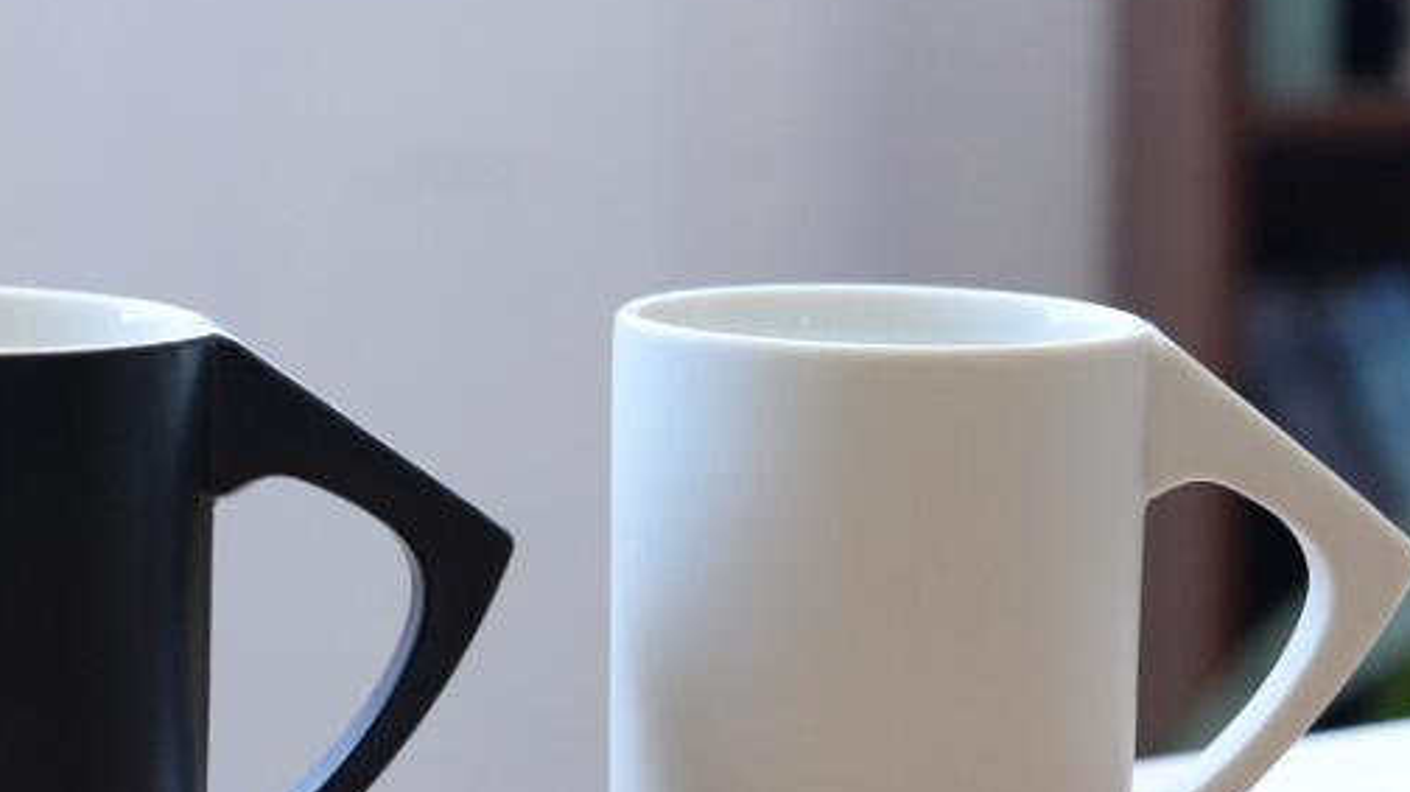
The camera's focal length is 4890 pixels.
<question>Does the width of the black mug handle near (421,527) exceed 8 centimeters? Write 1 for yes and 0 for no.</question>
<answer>0</answer>
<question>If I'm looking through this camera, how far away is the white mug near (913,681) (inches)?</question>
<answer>Roughly 28.3 inches.</answer>
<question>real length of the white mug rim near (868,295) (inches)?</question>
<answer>Roughly 3.2 inches.</answer>
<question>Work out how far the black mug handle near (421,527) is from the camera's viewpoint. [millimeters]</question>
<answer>Roughly 733 millimeters.</answer>
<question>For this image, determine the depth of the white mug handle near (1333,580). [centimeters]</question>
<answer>Roughly 76.0 centimeters.</answer>
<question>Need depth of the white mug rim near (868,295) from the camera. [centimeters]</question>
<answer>Roughly 78.1 centimeters.</answer>
